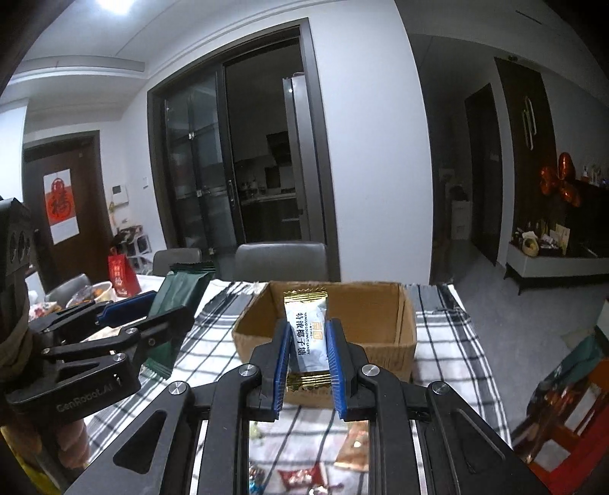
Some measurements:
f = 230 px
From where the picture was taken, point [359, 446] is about 0.7 feet away.
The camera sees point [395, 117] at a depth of 3.5 feet.
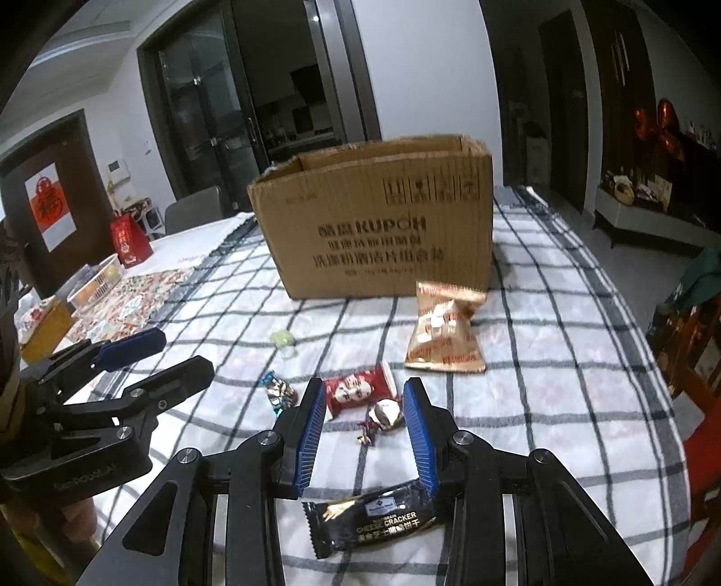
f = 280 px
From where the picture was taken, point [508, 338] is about 0.7 feet away.
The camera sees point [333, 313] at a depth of 1.0 feet.
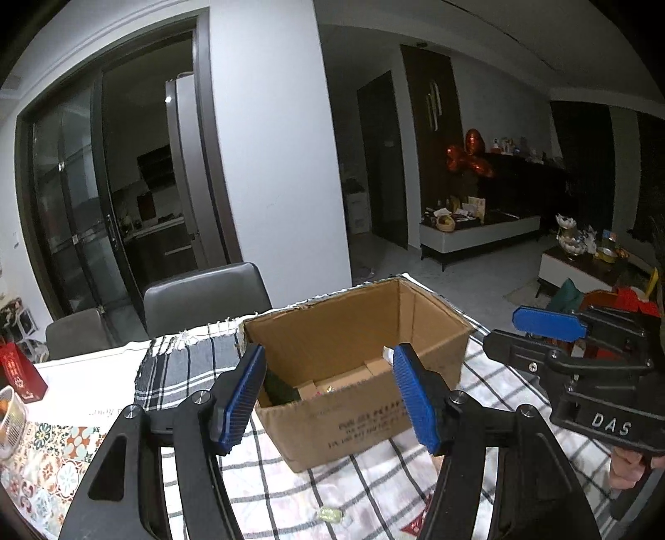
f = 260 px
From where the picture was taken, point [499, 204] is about 7.9 feet away.
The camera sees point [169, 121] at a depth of 3.5 feet.
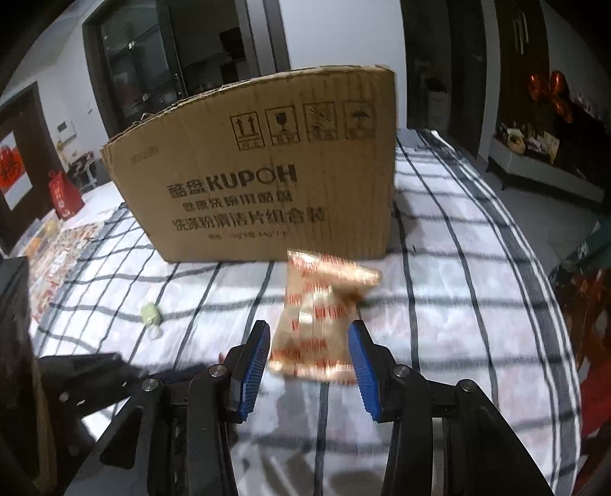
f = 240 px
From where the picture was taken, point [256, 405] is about 0.4 feet away.
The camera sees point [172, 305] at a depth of 0.6 feet.
